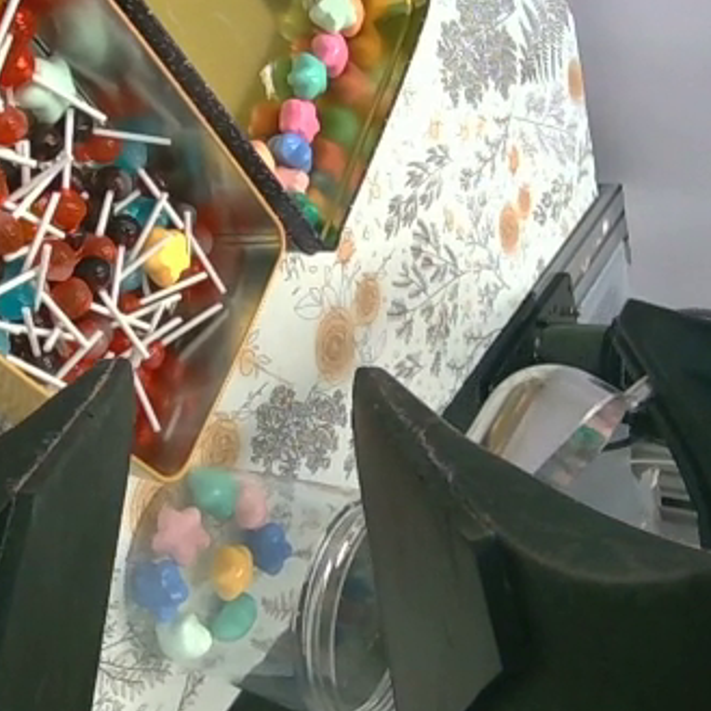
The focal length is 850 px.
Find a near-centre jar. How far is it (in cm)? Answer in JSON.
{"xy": [223, 575], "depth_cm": 32.0}
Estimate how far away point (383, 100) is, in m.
0.41
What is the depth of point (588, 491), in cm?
82.4
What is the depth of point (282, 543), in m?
0.31
